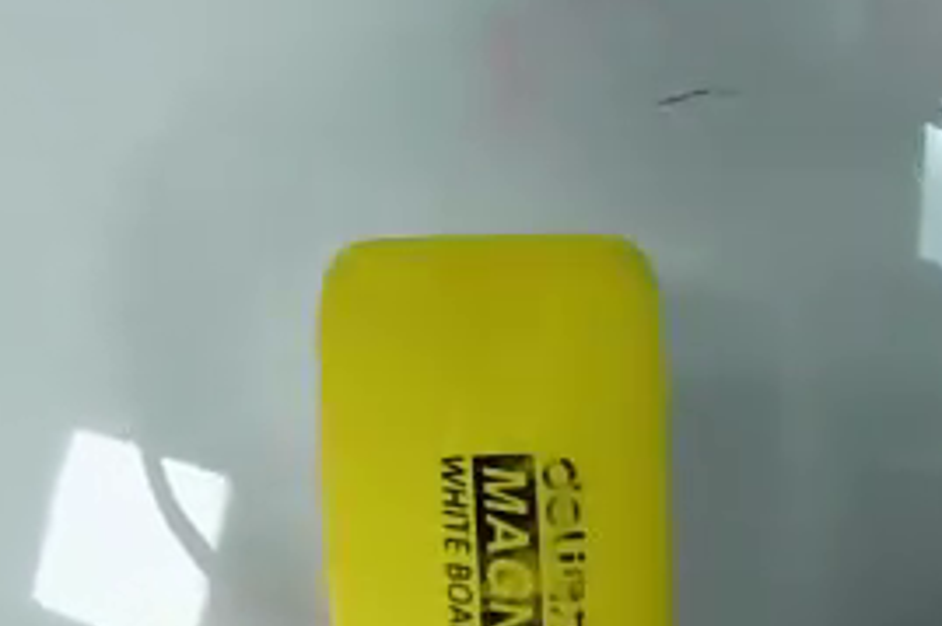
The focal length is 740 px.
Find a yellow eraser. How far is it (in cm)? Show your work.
Location: (495, 410)
Edges: (331, 598), (667, 585)
Span in the image = sqrt((667 - 331)^2 + (598 - 585)^2) = 336 px
Real span: about 4.3 cm
Distance = focal length * real span / span in the image = 740 * 4.3 / 336 = 9.5 cm
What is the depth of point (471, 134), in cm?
18.1
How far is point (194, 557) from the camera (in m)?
0.167
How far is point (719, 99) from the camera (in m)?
0.185
